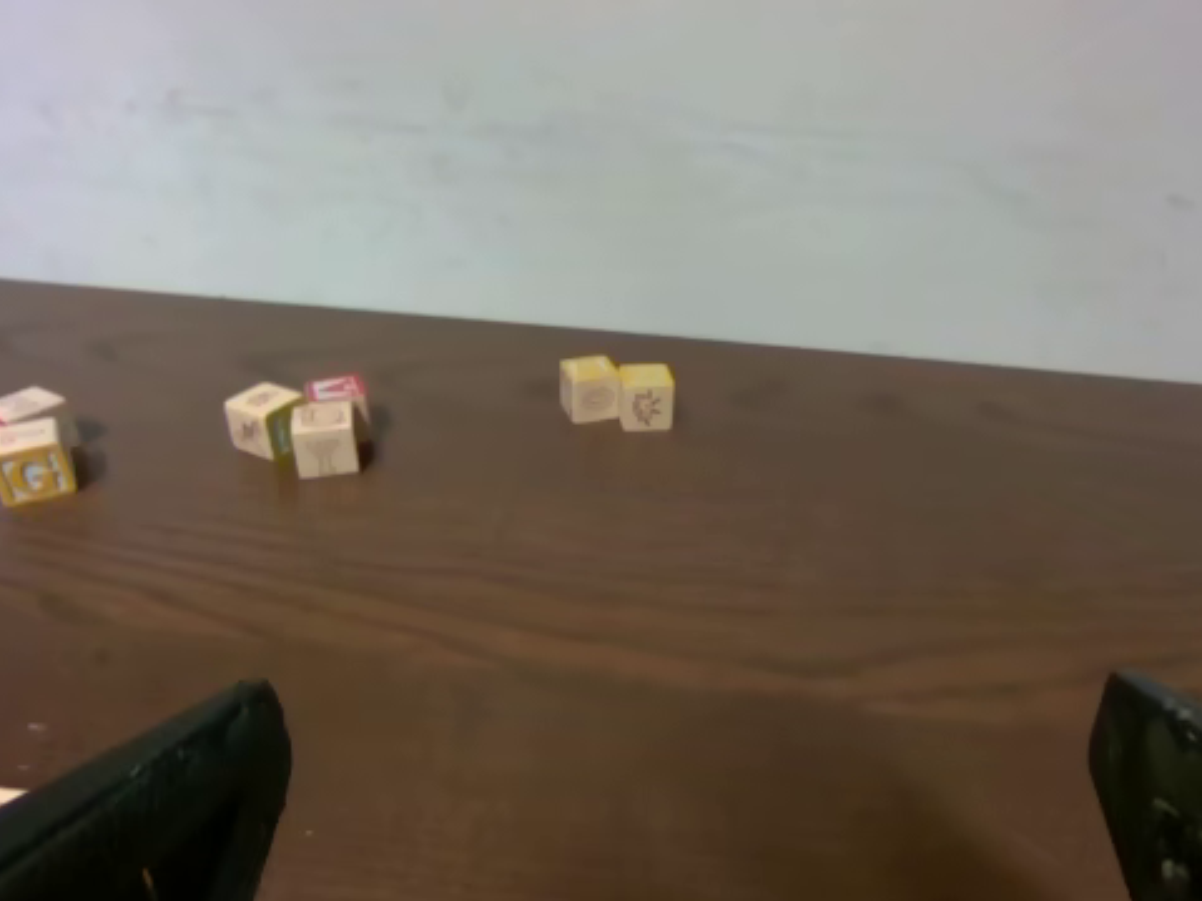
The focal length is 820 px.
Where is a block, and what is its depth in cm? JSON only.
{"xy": [259, 410], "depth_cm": 42.6}
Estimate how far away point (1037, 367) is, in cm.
58.3
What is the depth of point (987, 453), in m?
0.488
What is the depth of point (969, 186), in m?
0.528
